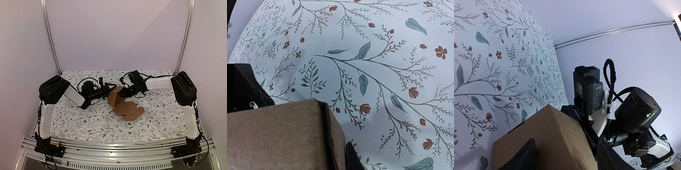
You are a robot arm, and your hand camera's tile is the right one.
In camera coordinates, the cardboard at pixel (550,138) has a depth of 9 cm.
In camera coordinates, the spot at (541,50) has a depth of 43 cm.
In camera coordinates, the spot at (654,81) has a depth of 62 cm.
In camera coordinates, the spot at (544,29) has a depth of 55 cm.
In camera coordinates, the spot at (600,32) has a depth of 69 cm.
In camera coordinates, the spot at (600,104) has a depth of 13 cm.
